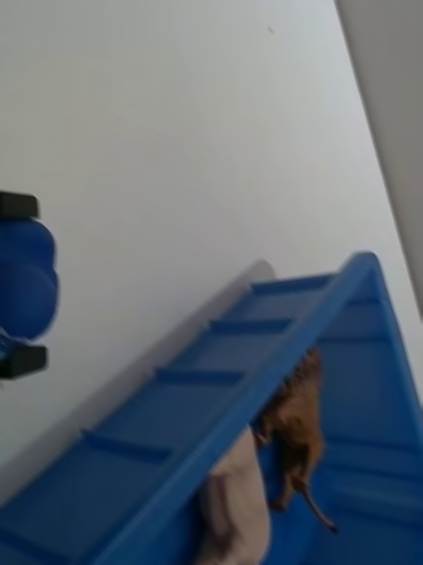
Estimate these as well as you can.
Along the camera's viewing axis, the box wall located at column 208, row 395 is 19.7 cm out.
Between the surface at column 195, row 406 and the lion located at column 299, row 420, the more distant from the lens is the lion located at column 299, row 420.
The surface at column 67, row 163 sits 20.5 cm from the camera.
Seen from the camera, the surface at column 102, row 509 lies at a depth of 15.3 cm.
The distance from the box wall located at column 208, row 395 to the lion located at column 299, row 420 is 9.9 cm.
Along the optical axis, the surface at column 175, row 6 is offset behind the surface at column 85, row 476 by 8.6 cm.
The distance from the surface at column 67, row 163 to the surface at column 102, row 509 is 13.1 cm.
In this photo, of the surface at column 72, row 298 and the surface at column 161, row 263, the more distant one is the surface at column 161, row 263.
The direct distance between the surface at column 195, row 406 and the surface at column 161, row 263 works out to 7.6 cm.
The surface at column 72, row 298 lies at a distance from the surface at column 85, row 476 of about 6.7 cm.
